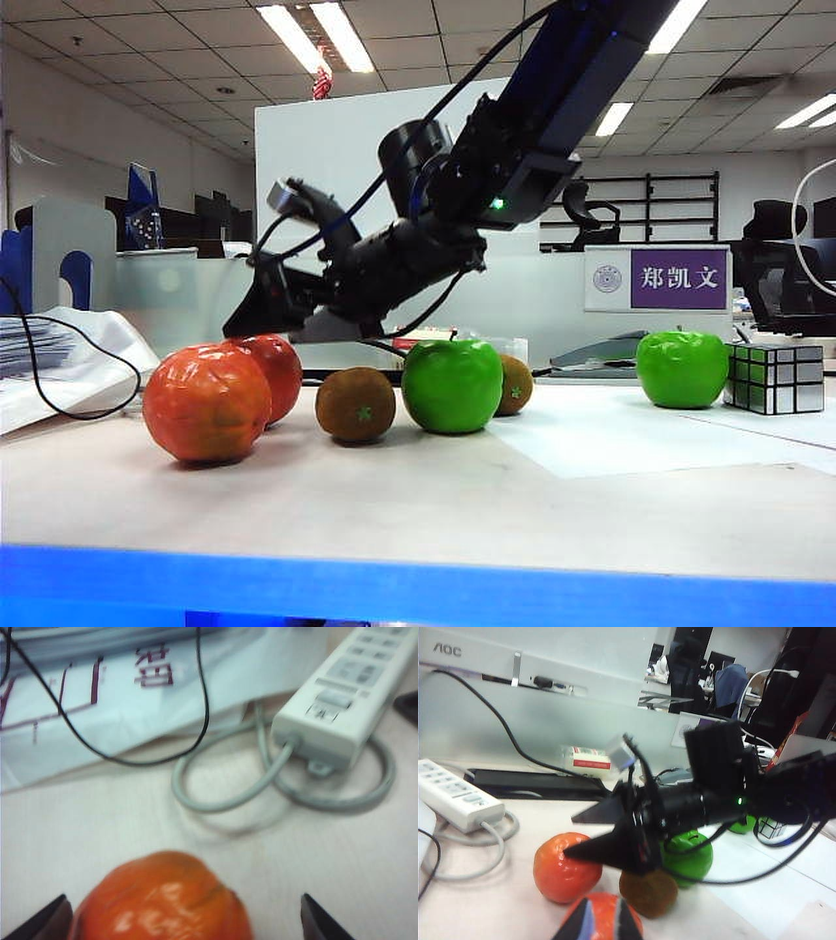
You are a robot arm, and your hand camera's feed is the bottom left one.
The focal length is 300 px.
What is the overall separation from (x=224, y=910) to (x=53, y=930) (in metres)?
0.045

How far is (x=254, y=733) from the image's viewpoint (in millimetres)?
255

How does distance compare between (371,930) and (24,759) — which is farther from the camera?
(24,759)

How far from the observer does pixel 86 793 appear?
23.6 cm

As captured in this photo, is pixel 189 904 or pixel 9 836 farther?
pixel 9 836

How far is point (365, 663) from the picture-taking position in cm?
22.9

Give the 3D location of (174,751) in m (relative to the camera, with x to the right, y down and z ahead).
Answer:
(-0.032, -0.026, 0.249)

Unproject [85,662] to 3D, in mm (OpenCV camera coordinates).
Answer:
(-130, -123, 306)

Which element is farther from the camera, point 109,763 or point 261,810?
point 109,763

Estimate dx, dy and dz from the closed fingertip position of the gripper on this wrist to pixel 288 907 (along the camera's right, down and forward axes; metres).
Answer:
(0.051, 0.032, 0.070)

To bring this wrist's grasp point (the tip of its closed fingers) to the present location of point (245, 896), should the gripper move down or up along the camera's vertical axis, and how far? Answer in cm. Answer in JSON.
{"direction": "down", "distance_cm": 2.9}

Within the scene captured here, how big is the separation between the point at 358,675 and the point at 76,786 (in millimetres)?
234

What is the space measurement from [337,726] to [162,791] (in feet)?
0.428

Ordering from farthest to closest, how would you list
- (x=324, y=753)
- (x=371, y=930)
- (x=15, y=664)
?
(x=15, y=664)
(x=324, y=753)
(x=371, y=930)

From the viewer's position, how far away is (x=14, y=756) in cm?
25.2

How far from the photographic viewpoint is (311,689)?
0.699 feet

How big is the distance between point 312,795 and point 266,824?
40 mm

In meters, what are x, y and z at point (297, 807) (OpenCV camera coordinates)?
(0.058, 0.017, 0.205)

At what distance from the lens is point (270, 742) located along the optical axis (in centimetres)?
24.1

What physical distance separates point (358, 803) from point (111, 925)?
0.170 meters

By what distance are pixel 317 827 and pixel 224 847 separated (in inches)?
2.44

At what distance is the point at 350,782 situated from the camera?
21.1 centimetres

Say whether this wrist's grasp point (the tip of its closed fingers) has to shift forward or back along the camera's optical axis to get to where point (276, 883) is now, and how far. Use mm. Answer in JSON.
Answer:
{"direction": "forward", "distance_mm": 79}

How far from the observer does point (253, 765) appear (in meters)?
0.233

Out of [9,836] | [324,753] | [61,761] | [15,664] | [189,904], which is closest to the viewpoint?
[189,904]

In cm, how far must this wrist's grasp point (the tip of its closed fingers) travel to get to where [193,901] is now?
1.8

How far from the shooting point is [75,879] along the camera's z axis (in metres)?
0.192
